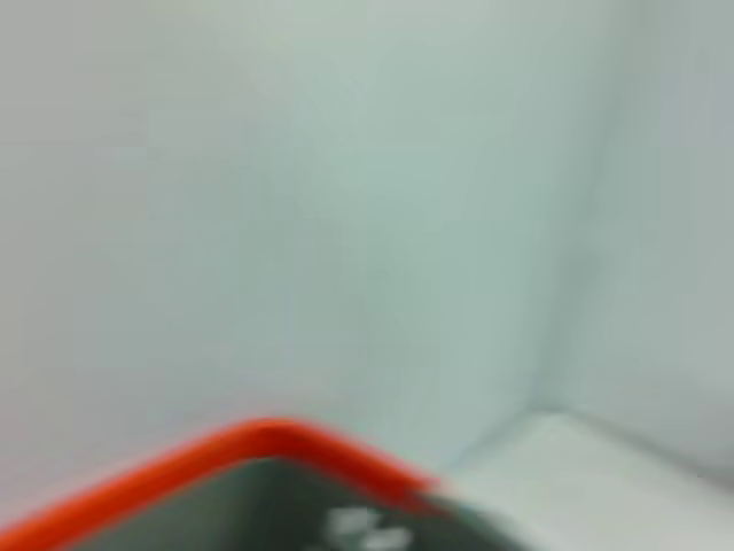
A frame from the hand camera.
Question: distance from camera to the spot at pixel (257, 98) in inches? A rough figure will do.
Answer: From the viewpoint of this photo, the spot at pixel (257, 98) is 15 inches away.

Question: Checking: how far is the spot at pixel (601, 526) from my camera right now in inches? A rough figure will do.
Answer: In this image, the depth of the spot at pixel (601, 526) is roughly 28 inches.

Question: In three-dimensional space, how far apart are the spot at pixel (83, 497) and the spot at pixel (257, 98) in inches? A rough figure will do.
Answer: Measured in 3D, the distance from the spot at pixel (83, 497) to the spot at pixel (257, 98) is 9 inches.

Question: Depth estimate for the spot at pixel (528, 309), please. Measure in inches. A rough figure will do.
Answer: The picture puts the spot at pixel (528, 309) at a depth of 31 inches.

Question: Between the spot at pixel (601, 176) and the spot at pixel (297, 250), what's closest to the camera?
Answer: Between the spot at pixel (601, 176) and the spot at pixel (297, 250), the one more in the foreground is the spot at pixel (297, 250).

